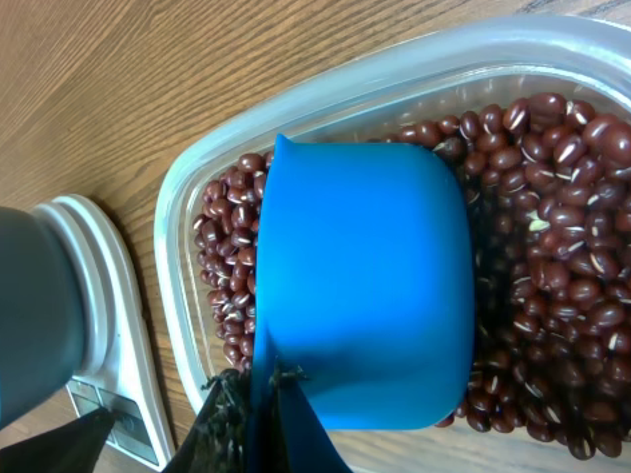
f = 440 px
[INFO] the point at x=452, y=454 camera depth (millimeters): 182
[INFO] the point at x=115, y=102 distance from viewpoint (millimeters): 295
[INFO] range to the point at x=72, y=135 (millimeters): 343
